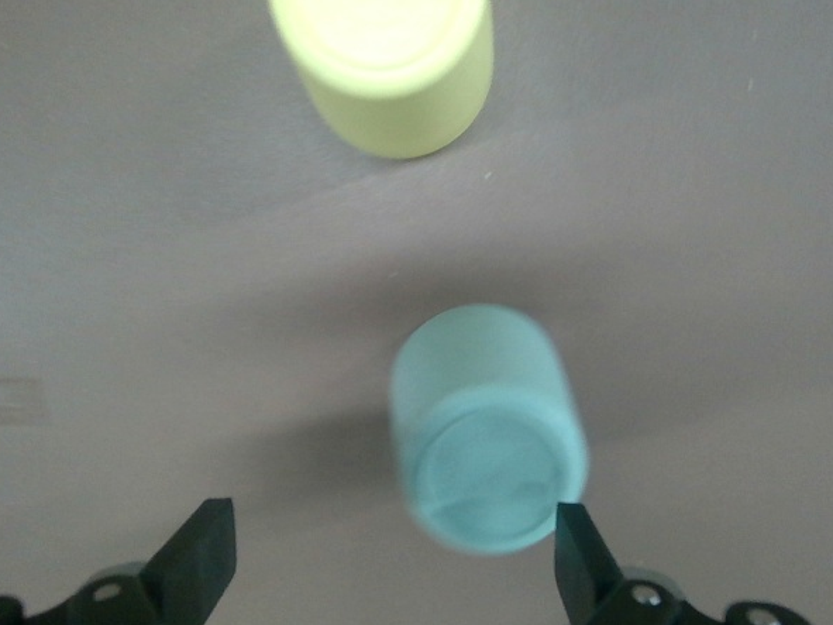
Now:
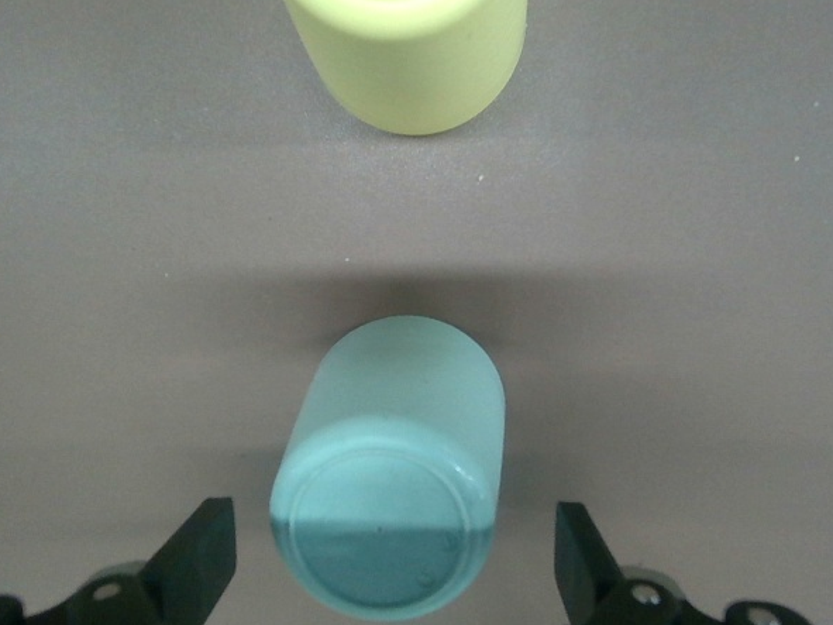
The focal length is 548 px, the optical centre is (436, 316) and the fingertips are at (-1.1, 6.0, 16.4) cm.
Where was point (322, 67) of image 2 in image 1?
[340, 124]
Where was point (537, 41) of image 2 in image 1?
[505, 48]
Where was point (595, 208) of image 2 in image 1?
[590, 173]
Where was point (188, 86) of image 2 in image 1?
[226, 167]
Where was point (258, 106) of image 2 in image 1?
[287, 167]
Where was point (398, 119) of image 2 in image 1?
[408, 148]
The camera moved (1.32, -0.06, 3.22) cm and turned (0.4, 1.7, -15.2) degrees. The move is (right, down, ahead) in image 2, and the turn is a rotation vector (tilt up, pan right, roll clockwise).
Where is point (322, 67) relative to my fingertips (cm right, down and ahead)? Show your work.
Same point in image 1: (340, 124)
Lens distortion: small
Corrected for the turn = (340, 124) rotated by (-0.4, -1.7, 15.2) degrees = (377, 107)
Shift in x = 377 − 322 = 55 px
Pixels from centre = 377 − 436 = -59 px
Depth = (focal length × move right − pixels from centre × move ahead) / shift = (548 × 1.32 − (-59) × 3.22) / 55 = (723.36 − (-189.98)) / 55 = 913.34 / 55 = 16.6 cm
Right of the camera = (x − centre x) × depth / focal length = (322 − 436) × 16.6 / 548 = -3.5 cm
Down from the camera = (y − centre y) × depth / focal length = (67 − 316) × 16.6 / 548 = -7.5 cm
Offset = (right, down, depth) − fingertips = (-3.5, -7.5, 16.6) − (-1.1, 6.0, 16.4) = (-2.4, -13.5, 0.2) cm
Between the fingers? no
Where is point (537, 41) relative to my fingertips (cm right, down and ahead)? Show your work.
Same point in image 1: (505, 48)
Lens distortion: small
Corrected for the turn = (505, 48) rotated by (-0.4, -1.7, 15.2) degrees = (555, 79)
Shift in y = 79 − 41 = 38 px
Pixels from centre = 79 − 316 = -237 px
Depth = (focal length × move down − pixels from centre × move ahead) / shift = (548 × (-0.06) − (-237) × 3.22) / 38 = (-32.88 − (-763.14)) / 38 = 730.26 / 38 = 19.2 cm
Right of the camera = (x − centre x) × depth / focal length = (537 − 436) × 19.2 / 548 = 3.5 cm
Down from the camera = (y − centre y) × depth / focal length = (41 − 316) × 19.2 / 548 = -9.6 cm
Offset = (right, down, depth) − fingertips = (3.5, -9.6, 19.2) − (-1.1, 6.0, 16.4) = (4.6, -15.6, 2.8) cm
Between the fingers? no
